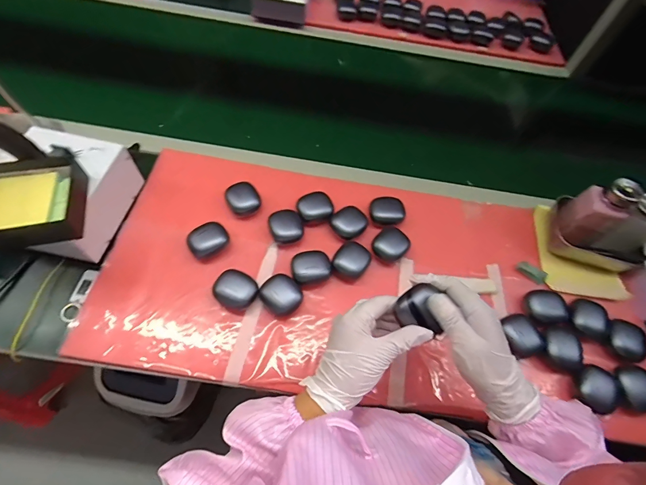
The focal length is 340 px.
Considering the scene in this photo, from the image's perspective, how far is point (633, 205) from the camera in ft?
1.512

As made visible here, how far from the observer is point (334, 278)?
0.496m

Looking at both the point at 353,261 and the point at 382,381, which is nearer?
the point at 382,381

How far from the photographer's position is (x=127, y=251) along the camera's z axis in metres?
0.503

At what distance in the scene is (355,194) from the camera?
562 mm

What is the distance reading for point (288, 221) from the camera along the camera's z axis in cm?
52.0

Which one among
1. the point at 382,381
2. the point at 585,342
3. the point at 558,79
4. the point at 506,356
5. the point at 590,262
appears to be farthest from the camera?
the point at 558,79

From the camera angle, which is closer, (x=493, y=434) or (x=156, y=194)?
(x=493, y=434)

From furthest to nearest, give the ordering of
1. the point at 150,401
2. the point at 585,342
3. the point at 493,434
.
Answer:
the point at 150,401, the point at 585,342, the point at 493,434

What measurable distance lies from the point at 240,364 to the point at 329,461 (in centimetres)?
24.6

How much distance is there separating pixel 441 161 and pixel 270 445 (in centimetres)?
98.2

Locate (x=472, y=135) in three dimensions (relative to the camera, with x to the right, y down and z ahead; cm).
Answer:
(41.9, -30.1, 95.7)

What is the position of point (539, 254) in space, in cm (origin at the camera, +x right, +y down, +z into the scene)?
(34.9, 2.0, 54.9)

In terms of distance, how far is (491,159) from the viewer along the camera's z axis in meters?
1.025

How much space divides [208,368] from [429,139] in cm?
85.8

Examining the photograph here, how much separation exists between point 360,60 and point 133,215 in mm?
616

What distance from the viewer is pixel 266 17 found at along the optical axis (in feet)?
2.758

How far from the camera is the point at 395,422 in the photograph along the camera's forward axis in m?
0.312

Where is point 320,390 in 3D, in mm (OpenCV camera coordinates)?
(-2, 141, 324)

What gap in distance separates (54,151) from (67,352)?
259 mm

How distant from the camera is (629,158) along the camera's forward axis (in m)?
0.966

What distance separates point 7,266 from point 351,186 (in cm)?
52.9
